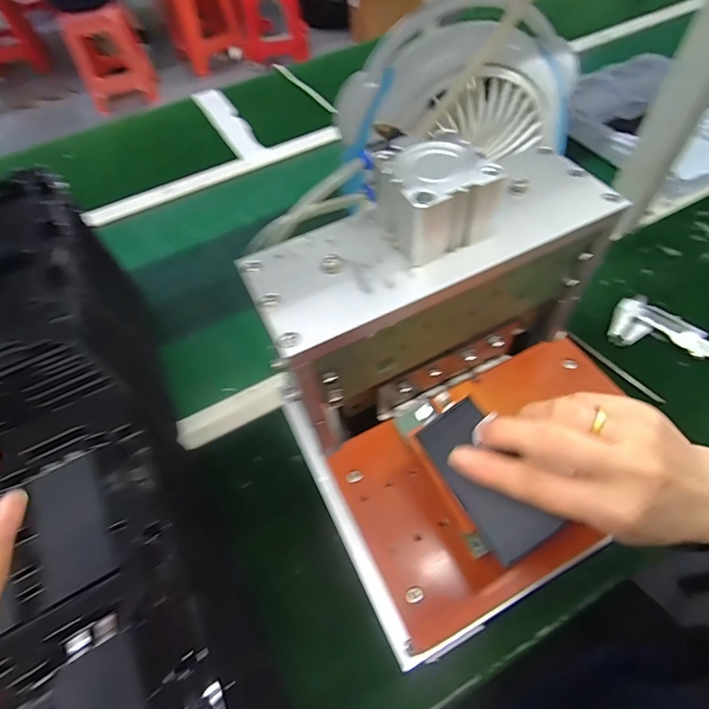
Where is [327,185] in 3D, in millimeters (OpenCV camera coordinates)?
(-16, -102, 256)

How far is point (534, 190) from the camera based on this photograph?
0.268 metres

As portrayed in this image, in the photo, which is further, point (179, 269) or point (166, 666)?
point (179, 269)

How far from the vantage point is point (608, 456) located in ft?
0.651

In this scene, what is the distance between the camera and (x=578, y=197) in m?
0.264

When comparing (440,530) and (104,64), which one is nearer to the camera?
(440,530)

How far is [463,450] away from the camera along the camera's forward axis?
0.239 metres

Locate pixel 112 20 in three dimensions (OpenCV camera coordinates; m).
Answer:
(-1.160, -1.605, 2.035)

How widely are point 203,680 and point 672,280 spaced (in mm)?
652

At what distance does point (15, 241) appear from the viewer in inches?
14.91

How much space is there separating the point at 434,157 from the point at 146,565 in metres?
0.286

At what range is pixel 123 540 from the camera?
261 millimetres

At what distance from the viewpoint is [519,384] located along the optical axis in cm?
34.8

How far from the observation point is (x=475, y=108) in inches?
16.26

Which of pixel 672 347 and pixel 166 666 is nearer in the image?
pixel 166 666

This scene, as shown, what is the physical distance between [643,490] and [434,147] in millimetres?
201

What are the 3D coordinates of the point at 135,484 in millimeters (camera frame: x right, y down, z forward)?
(-141, 84, 275)

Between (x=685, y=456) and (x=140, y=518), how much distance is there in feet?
1.034

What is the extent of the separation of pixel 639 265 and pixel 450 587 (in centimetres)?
49.0

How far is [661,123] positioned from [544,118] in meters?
0.151

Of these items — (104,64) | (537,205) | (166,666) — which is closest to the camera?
(166,666)

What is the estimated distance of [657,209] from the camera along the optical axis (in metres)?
0.594

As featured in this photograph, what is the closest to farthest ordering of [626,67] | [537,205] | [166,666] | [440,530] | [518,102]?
[166,666] → [537,205] → [440,530] → [518,102] → [626,67]
